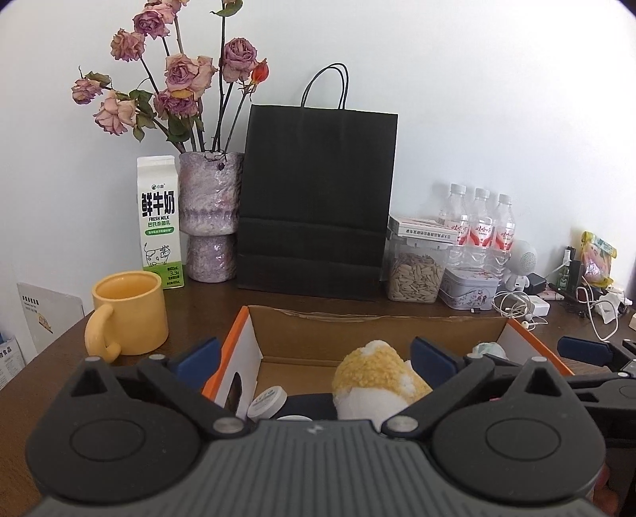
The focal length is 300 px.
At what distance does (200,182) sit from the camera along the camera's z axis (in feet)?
1.524

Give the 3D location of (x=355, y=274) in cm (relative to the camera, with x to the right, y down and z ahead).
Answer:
(6.9, 1.6, 51.4)

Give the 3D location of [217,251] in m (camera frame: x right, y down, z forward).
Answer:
(-0.181, -0.025, 0.525)

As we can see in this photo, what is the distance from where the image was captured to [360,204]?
1.577 ft

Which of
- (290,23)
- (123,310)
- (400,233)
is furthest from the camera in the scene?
(290,23)

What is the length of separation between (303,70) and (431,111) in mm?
277

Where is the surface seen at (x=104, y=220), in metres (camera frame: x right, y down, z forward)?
(-0.538, -0.115, 0.612)

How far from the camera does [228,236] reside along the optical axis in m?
0.528

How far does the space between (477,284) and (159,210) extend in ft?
1.903

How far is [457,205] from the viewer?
0.562m

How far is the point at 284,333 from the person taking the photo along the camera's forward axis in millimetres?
318

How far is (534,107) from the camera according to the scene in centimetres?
49.9

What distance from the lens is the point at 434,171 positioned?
1.858 feet

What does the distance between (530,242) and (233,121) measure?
0.743 metres

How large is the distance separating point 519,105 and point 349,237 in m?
0.538

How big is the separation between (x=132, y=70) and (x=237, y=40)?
0.379 m

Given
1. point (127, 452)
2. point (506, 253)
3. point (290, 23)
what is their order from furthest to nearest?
point (506, 253)
point (290, 23)
point (127, 452)

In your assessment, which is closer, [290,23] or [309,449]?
[309,449]

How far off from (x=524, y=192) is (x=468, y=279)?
30.4 cm

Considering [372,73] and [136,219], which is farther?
[136,219]

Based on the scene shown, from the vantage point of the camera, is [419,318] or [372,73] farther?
[372,73]

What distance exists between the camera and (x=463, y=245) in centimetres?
56.1

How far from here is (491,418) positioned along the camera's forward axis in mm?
54
